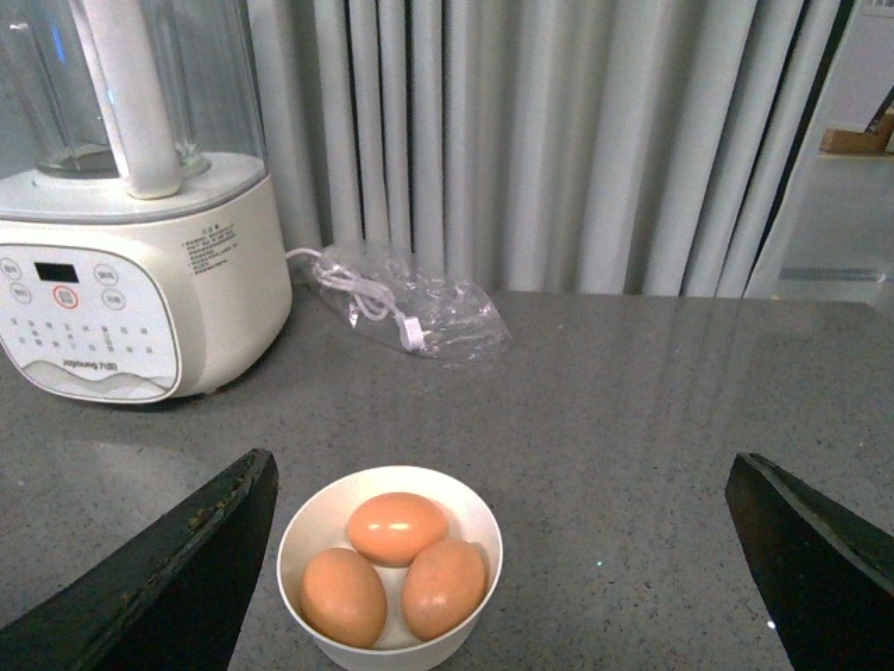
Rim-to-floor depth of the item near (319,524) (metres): 0.038 m
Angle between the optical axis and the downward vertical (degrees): 61 deg
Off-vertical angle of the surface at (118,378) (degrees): 1 deg
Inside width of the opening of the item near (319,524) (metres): 0.112 m
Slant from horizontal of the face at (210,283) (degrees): 88 deg
